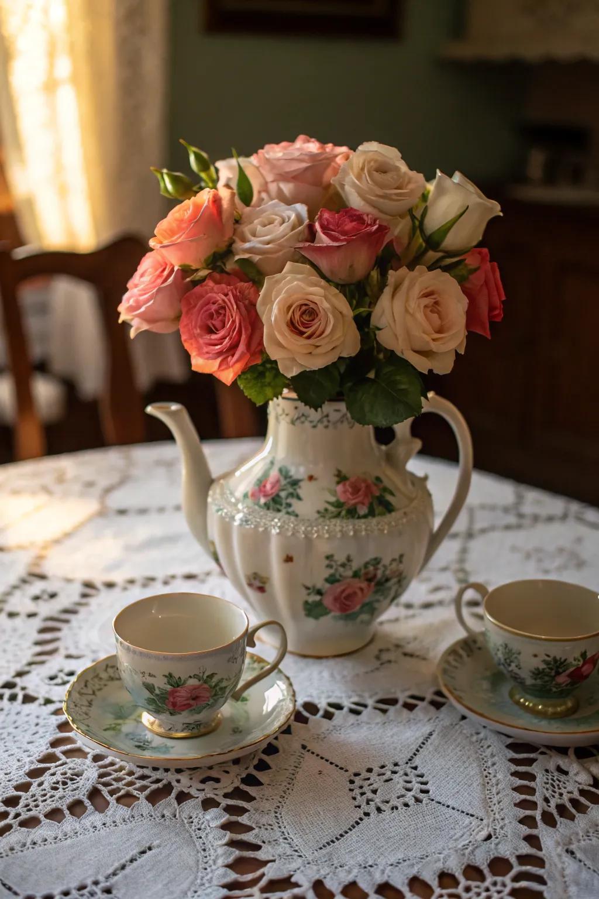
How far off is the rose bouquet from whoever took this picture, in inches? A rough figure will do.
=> 37
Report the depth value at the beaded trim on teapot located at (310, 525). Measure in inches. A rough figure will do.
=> 39
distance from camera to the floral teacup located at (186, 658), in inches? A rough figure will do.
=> 35
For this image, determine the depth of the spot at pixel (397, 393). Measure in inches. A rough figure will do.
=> 37
